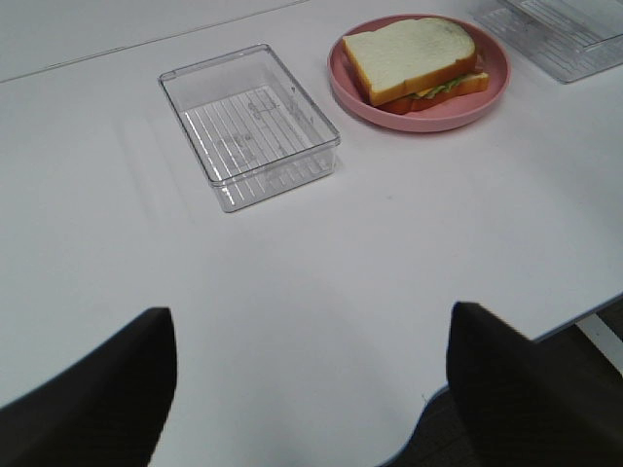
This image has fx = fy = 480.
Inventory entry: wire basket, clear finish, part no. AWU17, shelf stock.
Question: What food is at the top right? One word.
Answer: Sandwich

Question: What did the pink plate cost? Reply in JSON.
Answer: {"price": null, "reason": "can't tell from the photo"}

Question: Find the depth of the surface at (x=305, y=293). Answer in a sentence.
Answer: It's about 16.0 inches away.

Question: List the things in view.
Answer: Two wire baskets, a sandwich, a pink plate, a white table, dark gripper fingers

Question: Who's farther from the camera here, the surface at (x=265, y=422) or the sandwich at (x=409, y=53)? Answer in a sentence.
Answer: It's the sandwich at (x=409, y=53).

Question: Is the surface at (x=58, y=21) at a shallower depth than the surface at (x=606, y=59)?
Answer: No.

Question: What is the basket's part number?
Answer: AWU17

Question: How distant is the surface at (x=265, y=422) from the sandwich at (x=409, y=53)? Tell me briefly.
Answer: 16.0 inches or so.

